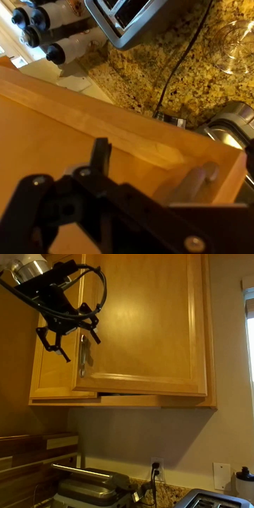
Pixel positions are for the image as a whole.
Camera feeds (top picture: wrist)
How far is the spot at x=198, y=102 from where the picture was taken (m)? 0.849 m
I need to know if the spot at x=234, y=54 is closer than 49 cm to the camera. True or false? false
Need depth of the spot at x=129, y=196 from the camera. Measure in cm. 9.2 cm
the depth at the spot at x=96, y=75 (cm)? 96.2 cm
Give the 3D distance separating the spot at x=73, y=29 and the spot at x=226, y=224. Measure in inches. 35.8 in
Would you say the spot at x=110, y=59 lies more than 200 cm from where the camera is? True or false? false
